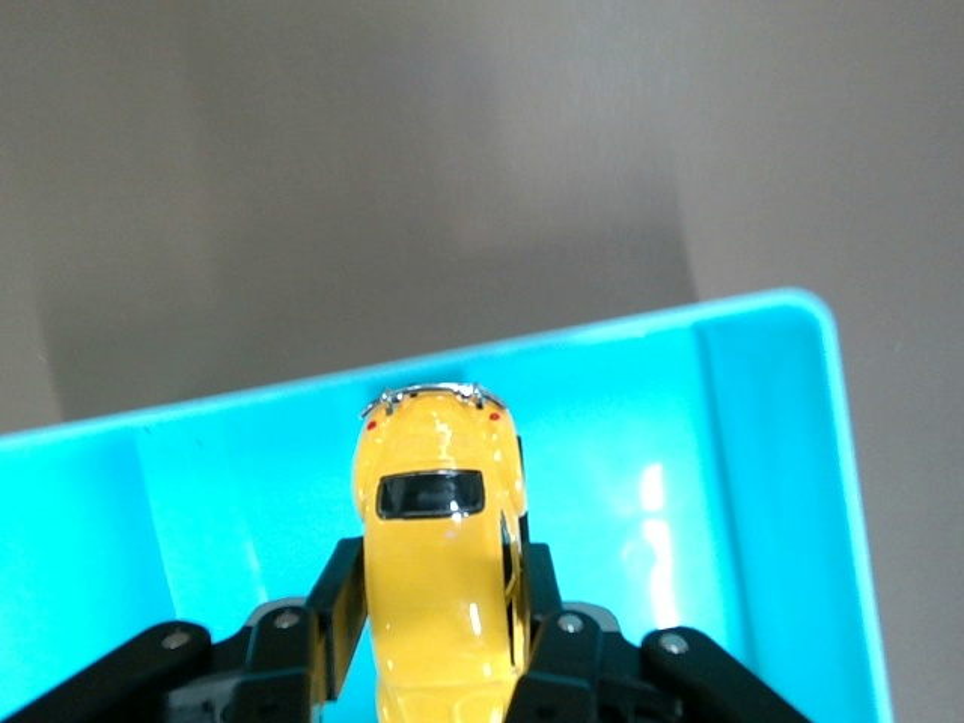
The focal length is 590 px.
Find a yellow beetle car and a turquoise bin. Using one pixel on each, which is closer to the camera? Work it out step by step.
Yellow beetle car: pixel (440, 488), depth: about 14.2 cm
Turquoise bin: pixel (695, 490), depth: about 28.4 cm
Comparison: 14.2 < 28.4
Closer: yellow beetle car
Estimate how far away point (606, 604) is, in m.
0.29
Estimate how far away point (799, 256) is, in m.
0.27
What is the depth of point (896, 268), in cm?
26.8
